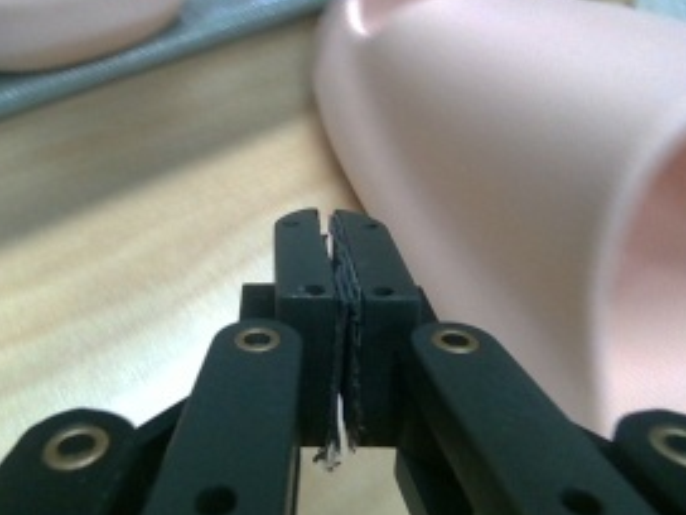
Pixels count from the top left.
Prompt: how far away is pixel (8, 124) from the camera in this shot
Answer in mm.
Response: Roughly 161 millimetres.

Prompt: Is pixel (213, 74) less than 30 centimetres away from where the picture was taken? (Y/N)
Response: Y.

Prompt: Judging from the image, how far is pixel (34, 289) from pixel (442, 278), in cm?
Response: approx 10.7 centimetres

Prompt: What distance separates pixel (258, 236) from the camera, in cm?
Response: I'd estimate 16.1 centimetres.

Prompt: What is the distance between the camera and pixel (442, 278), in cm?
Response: 14.3 centimetres.

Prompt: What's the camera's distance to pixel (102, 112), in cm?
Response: 17.1 centimetres or so.

